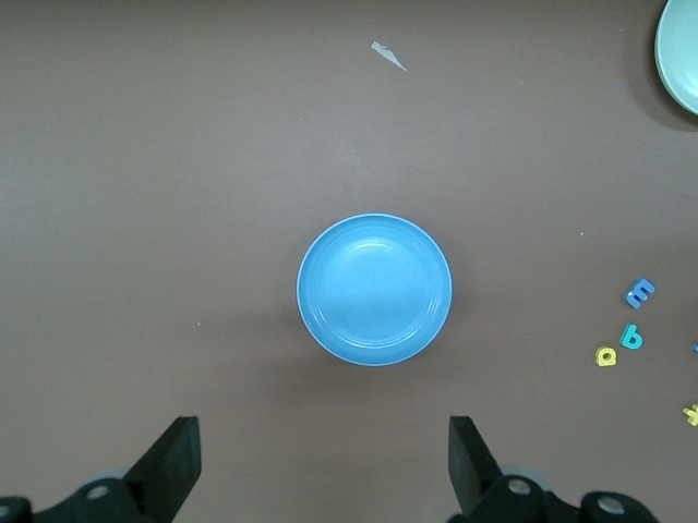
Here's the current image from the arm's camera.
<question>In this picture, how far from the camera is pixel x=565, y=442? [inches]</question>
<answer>23.2 inches.</answer>
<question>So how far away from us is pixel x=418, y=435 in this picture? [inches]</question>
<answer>23.1 inches.</answer>
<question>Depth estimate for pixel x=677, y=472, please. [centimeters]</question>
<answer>59.4 centimeters.</answer>
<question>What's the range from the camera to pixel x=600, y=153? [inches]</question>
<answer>21.5 inches.</answer>
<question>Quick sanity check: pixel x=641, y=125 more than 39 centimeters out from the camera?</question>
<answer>Yes.</answer>
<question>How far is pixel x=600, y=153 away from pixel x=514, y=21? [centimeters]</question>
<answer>20.2 centimeters.</answer>
